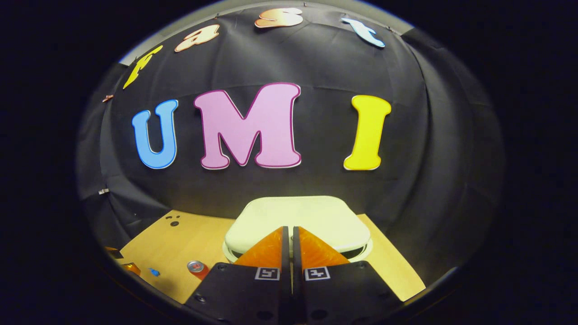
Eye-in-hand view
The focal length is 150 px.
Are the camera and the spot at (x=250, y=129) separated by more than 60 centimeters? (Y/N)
N.
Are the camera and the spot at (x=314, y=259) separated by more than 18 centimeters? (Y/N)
N.
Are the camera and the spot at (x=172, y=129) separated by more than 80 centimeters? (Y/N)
N.
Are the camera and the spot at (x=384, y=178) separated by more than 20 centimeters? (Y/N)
Y.
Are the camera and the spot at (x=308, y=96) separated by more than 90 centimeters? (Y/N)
N.
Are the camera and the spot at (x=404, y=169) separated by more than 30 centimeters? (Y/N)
Y.
